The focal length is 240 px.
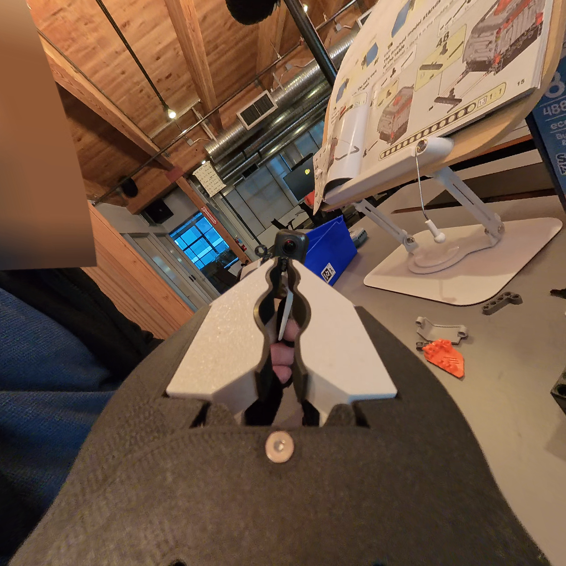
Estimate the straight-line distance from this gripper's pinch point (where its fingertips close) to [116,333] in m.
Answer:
0.283

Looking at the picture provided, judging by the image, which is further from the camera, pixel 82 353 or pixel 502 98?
pixel 82 353

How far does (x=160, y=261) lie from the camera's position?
187.88 inches

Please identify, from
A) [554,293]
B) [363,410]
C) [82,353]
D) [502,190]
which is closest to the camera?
[363,410]

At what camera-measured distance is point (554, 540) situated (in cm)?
12.2

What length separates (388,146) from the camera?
27.8 cm

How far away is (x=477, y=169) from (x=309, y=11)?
5462mm

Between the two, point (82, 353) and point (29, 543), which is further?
point (82, 353)

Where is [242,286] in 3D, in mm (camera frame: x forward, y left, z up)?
(106, 18, -2)

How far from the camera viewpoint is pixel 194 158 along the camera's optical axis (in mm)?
4725

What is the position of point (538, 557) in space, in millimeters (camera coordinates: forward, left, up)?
(40, -43, -46)

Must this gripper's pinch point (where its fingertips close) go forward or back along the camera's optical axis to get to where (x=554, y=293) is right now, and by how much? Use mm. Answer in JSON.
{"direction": "forward", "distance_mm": 66}

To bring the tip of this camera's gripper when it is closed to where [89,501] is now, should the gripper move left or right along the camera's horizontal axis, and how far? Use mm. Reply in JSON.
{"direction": "left", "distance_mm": 37}

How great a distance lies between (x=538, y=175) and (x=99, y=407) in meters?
0.685

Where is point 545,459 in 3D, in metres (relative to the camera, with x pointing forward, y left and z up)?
(0.145, -0.161, -0.108)

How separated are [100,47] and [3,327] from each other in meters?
3.558

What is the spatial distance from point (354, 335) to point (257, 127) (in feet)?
17.527

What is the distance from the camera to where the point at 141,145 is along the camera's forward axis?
3.475 metres

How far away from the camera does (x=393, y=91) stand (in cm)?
28.3

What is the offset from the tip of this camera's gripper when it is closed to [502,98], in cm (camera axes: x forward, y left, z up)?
(2.1, -16.0, 12.0)

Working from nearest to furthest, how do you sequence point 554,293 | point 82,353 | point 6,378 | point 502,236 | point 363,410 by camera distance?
point 363,410 < point 6,378 < point 554,293 < point 82,353 < point 502,236

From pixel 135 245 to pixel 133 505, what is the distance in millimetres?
4940

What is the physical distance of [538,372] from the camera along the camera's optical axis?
18.1 cm

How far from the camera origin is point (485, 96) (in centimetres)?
18.6

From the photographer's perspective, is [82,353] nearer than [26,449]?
No

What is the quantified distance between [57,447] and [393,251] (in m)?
0.545

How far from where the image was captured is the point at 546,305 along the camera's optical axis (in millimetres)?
217
